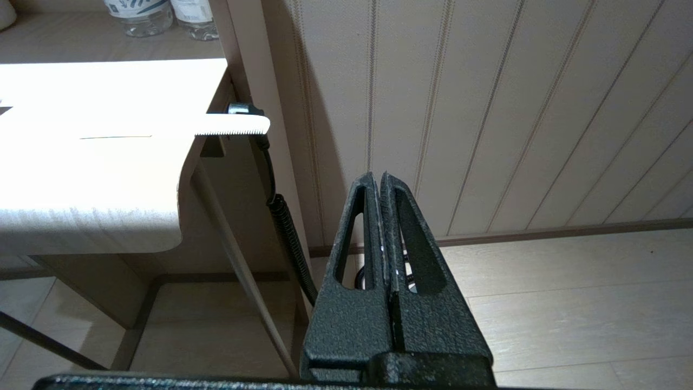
In the comparison between point column 335, row 187 and point column 135, row 188, the closer to the camera is point column 135, row 188.
In the comparison between point column 645, row 116 and point column 589, row 247, the closer to the camera is point column 645, row 116.
In the comparison between point column 416, row 143 and point column 50, row 287, the closer to the camera is point column 416, row 143.
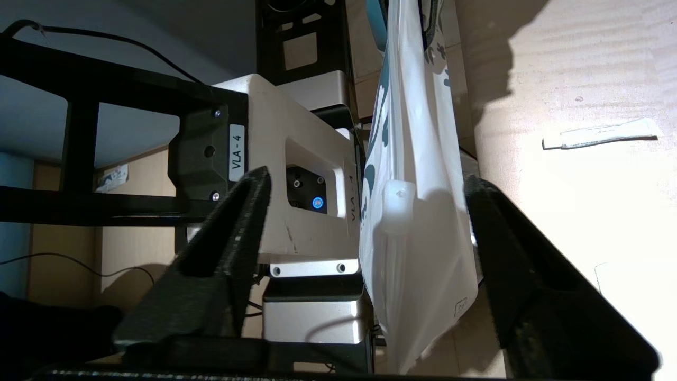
In the comparison between point column 491, row 114 and point column 287, row 317, the closer to the camera is point column 491, row 114.
In the comparison between point column 572, row 251 and point column 80, row 273, the closer to the camera is point column 572, row 251.
In the comparison between point column 476, row 321 and point column 556, row 111, the closer to the camera is point column 556, row 111.
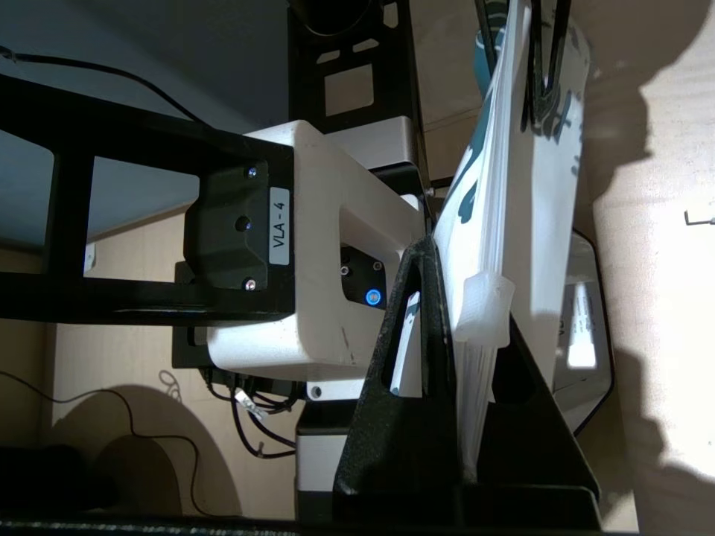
In the comparison between point column 86, row 447 and point column 112, row 173, the closer to the camera is point column 112, row 173.
In the comparison between point column 629, row 307 and point column 121, row 213, the closer to the camera is point column 629, row 307.
